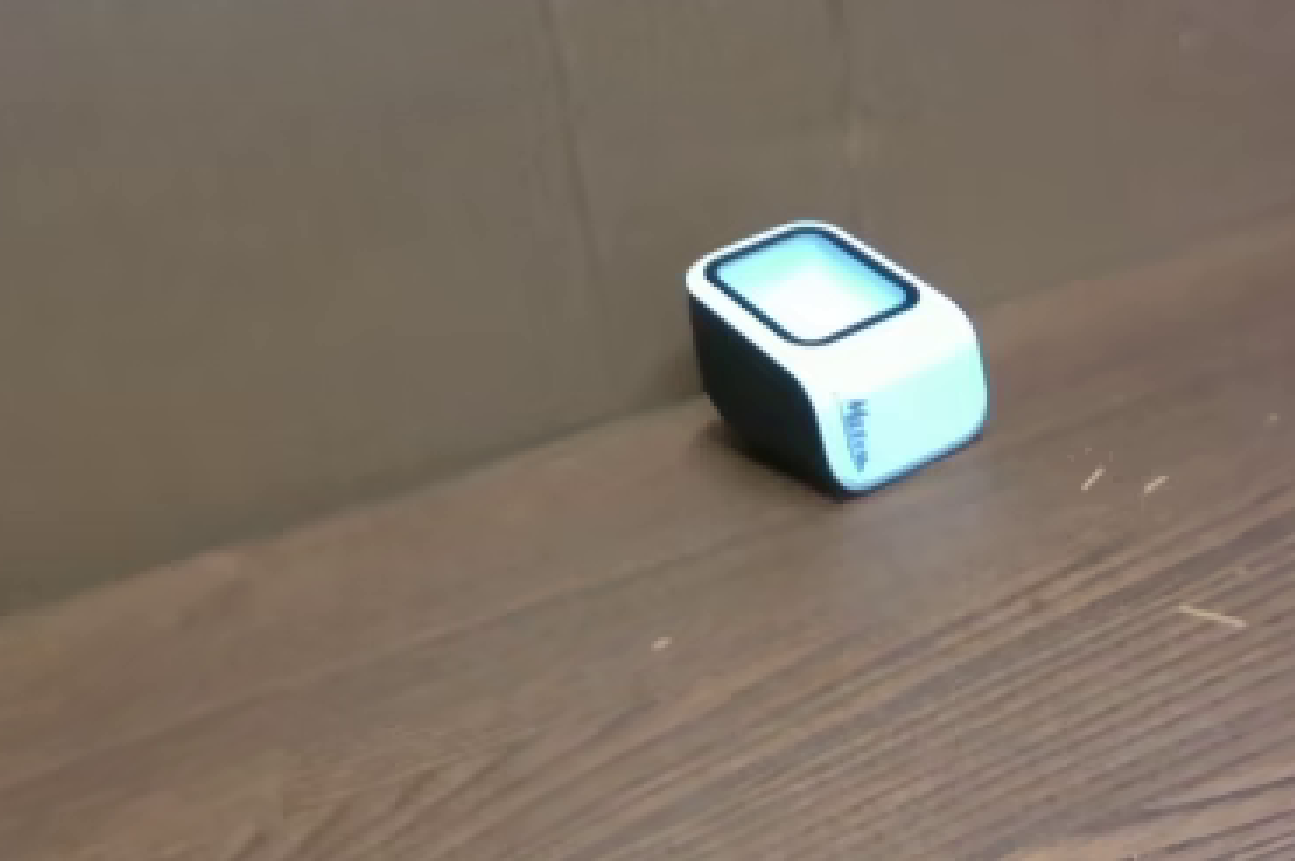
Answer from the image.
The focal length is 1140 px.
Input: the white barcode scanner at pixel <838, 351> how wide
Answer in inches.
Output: 4.3
